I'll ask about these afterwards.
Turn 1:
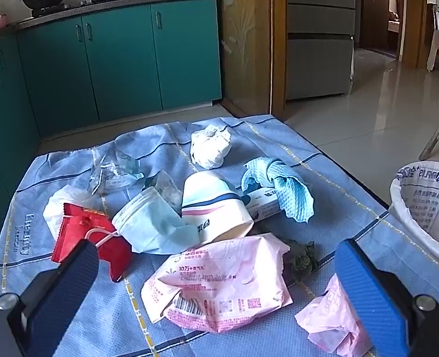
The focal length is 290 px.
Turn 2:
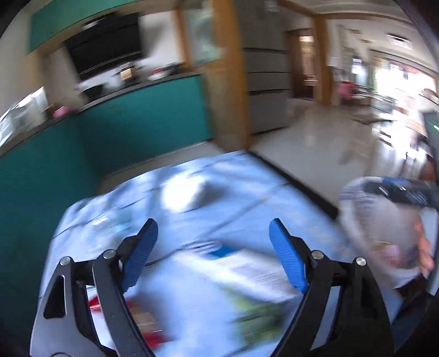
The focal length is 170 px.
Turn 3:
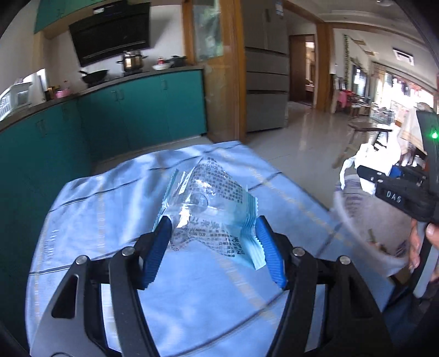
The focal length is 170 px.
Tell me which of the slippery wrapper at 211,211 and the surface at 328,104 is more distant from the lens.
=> The surface at 328,104
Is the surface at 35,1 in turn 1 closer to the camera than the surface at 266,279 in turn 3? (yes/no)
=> No
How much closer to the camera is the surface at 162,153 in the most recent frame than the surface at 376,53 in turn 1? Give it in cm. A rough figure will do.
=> 344 cm
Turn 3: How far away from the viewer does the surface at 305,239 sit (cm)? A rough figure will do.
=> 20 cm
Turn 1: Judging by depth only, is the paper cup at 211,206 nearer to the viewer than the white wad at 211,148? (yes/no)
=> Yes
